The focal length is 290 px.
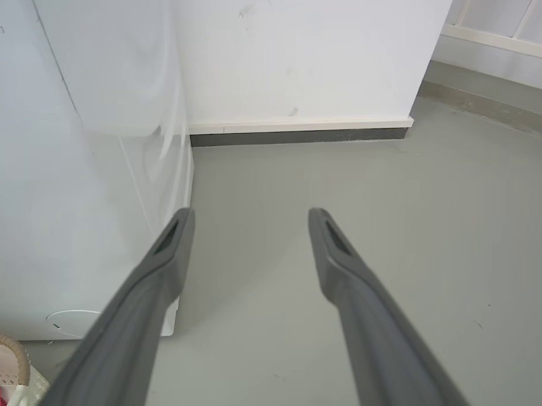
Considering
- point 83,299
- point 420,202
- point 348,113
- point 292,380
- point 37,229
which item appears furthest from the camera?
point 348,113

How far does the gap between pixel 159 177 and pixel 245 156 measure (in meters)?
0.49

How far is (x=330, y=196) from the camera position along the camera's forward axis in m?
0.76

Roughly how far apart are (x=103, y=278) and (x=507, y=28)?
1510 mm

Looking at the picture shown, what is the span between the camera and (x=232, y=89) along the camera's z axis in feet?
2.58

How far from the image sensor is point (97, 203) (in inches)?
9.41

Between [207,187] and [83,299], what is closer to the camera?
[83,299]

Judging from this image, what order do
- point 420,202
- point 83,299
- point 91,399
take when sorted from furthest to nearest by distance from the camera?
point 420,202 → point 83,299 → point 91,399

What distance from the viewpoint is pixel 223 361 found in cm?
46.4

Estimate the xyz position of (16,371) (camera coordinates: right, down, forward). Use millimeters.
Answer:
(-351, 234, 360)

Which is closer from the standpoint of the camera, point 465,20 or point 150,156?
point 150,156

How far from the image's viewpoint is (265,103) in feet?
2.71

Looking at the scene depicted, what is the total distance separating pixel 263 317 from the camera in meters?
0.52

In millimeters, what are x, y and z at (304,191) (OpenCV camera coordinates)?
(84, -32, 770)

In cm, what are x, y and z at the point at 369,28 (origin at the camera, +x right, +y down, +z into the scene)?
(23.8, -42.4, 71.4)

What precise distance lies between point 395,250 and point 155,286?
2.130ft

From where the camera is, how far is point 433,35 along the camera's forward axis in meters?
0.74

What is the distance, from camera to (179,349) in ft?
1.54

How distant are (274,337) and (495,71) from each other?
4.725 ft

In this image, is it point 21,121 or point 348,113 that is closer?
point 21,121

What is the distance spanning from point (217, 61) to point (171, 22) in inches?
7.11

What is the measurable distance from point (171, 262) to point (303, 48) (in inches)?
30.42

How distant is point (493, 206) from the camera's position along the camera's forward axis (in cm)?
76.7
